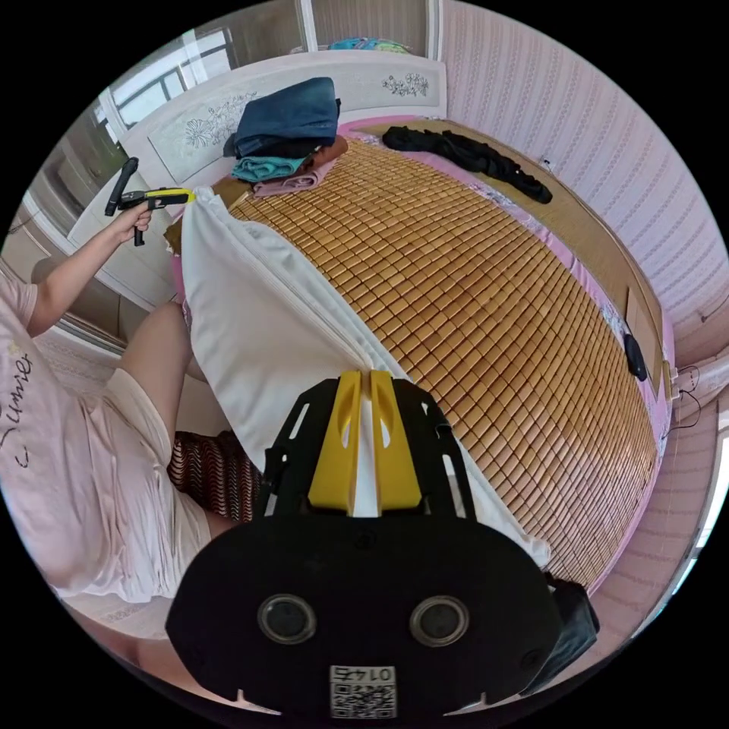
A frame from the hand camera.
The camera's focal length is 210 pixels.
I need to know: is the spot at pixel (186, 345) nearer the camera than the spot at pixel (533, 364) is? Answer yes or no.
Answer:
no
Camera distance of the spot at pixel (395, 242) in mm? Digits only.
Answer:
408
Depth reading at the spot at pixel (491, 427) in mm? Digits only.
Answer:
312
